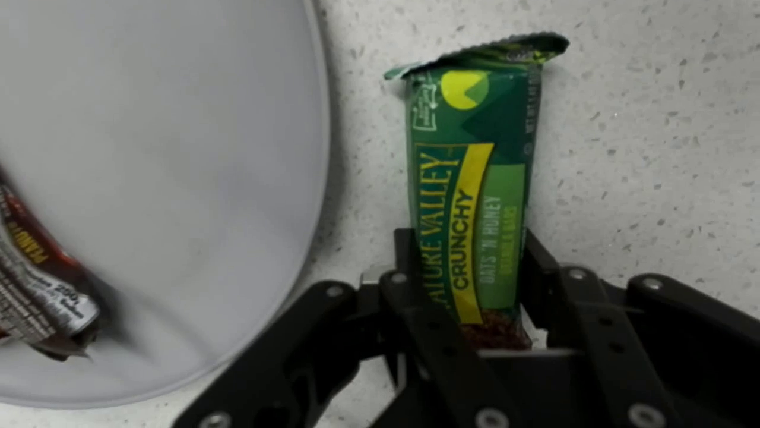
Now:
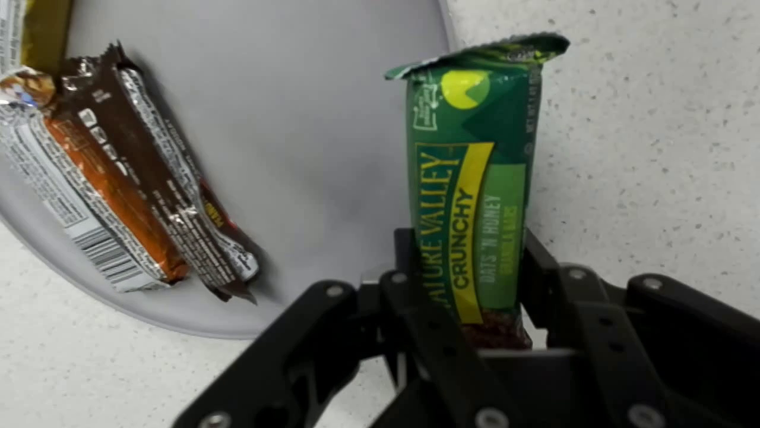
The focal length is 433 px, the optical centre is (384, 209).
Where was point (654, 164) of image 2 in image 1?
[596, 146]
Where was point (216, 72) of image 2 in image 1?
[11, 54]
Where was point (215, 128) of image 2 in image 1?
[23, 130]
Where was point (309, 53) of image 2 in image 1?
[130, 21]
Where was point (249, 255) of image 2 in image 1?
[82, 298]
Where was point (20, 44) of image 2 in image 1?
out of view
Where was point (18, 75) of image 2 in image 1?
out of view
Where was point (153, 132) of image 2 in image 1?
out of view
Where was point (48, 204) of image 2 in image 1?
out of view
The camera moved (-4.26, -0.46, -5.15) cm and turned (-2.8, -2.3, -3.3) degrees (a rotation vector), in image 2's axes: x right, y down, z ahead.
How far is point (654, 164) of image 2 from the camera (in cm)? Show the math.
Match in image 1: (596, 146)
Lens distortion: small
Without the rotation = (596, 146) rotated by (2.8, 2.3, 3.3) degrees = (624, 136)
Disparity in x = 624 - 654 = -30 px
Pixels from centre = 624 - 384 = 240 px
Depth = (focal length * move right - pixels from centre * move ahead) / disparity = (433 * (-4.26) - 240 * (-5.15)) / (-30) = (-1844.58 - (-1236)) / (-30) = -608.58 / (-30) = 20.3 cm
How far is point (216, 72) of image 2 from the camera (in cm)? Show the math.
Match in image 1: (11, 54)
Lens distortion: small
Without the rotation = (11, 54) rotated by (2.8, 2.3, 3.3) degrees = (43, 15)
Disparity in x = 43 - 216 = -173 px
Pixels from centre = 43 - 384 = -341 px
Depth = (focal length * move right - pixels from centre * move ahead) / disparity = (433 * (-4.26) - (-341) * (-5.15)) / (-173) = (-1844.58 - 1756.15) / (-173) = -3600.73 / (-173) = 20.8 cm
